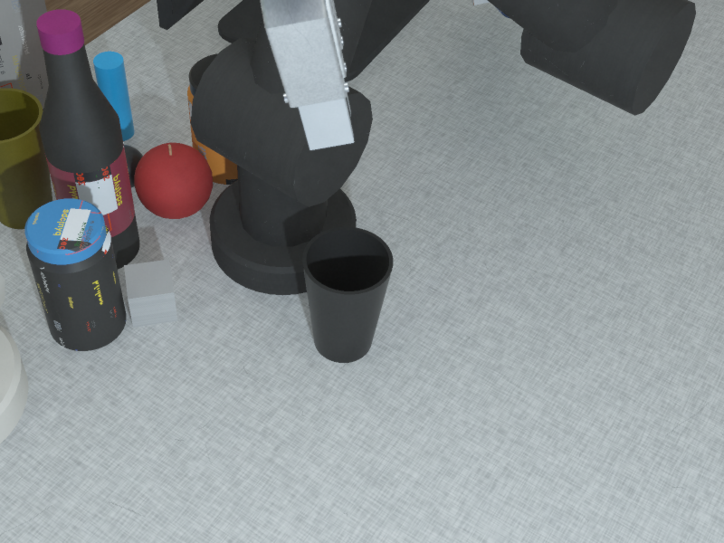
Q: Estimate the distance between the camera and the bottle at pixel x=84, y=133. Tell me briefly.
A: The bottle at pixel x=84, y=133 sits about 747 mm away.
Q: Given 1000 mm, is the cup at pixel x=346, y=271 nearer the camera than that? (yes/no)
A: Yes
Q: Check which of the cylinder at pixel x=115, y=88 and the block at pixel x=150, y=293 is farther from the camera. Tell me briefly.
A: The cylinder, I'd say.
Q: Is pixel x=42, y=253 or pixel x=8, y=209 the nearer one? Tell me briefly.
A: Going with pixel x=42, y=253.
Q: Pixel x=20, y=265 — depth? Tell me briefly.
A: I'd say 855 mm.
